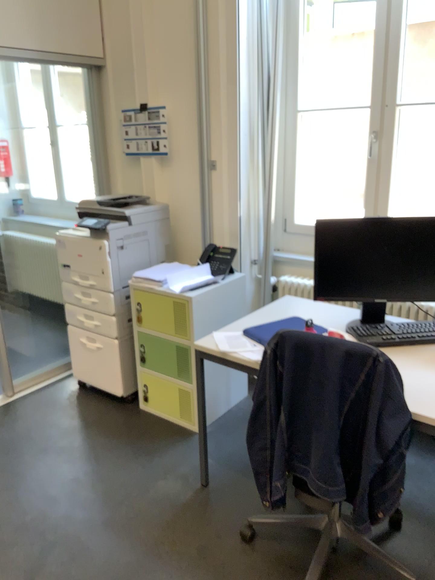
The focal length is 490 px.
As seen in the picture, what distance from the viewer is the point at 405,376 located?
5.99ft

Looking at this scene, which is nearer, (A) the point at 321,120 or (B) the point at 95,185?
(A) the point at 321,120

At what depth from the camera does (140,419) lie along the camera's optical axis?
112 inches

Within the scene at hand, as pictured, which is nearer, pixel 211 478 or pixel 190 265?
pixel 211 478

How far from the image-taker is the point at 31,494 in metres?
2.28

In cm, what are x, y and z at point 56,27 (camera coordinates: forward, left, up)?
(298, 98, 157)

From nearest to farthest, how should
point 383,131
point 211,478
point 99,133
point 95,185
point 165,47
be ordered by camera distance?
point 211,478, point 383,131, point 165,47, point 99,133, point 95,185

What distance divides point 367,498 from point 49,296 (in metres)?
3.63

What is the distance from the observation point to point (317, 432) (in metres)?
1.51

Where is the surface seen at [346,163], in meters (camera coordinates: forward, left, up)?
(2.96, -0.79, 0.73)

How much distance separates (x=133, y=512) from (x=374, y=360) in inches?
52.4

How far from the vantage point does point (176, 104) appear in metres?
2.99

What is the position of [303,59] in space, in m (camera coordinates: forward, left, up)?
(3.16, -0.56, 1.46)

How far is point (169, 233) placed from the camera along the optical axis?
320 cm

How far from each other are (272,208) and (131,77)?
4.14 feet

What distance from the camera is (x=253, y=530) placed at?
201 centimetres

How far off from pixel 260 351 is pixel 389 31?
1917 mm

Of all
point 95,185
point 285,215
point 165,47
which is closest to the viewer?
point 165,47

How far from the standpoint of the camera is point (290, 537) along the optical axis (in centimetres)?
199

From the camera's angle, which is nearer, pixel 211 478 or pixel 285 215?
pixel 211 478

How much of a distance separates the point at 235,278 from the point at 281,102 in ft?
3.80

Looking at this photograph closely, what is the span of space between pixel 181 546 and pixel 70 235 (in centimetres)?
176

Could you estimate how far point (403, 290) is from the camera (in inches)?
81.7
